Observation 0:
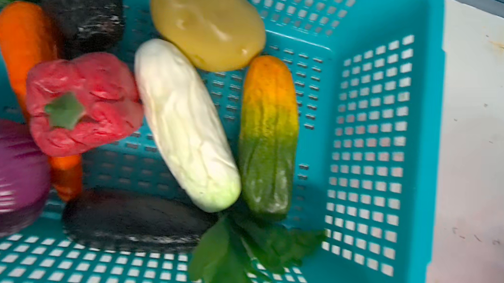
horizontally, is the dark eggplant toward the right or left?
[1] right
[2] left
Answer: 2
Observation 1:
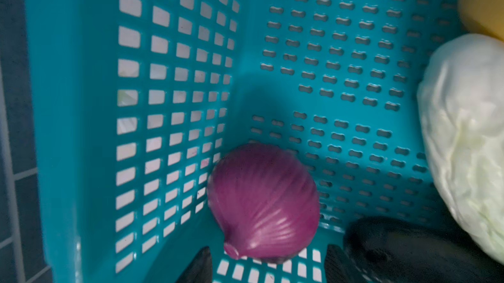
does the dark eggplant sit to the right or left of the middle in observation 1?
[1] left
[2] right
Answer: 2
